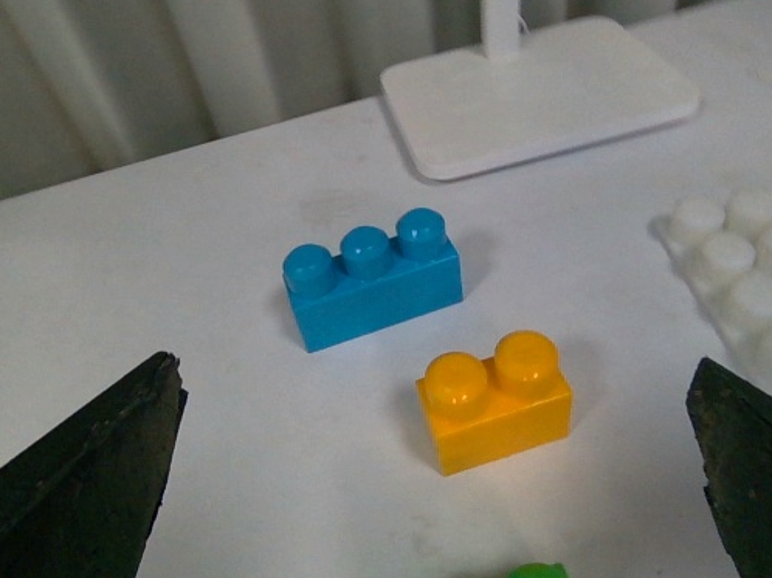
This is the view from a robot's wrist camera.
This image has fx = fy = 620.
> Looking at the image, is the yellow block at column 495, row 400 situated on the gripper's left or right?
From what I can see, right.
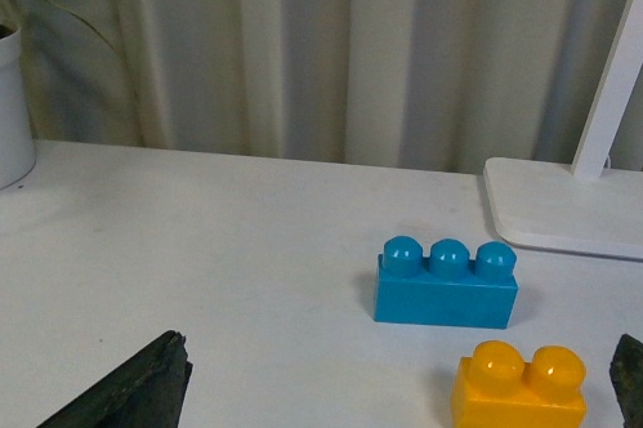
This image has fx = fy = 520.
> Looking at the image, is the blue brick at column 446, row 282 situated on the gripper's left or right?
From what I can see, right.
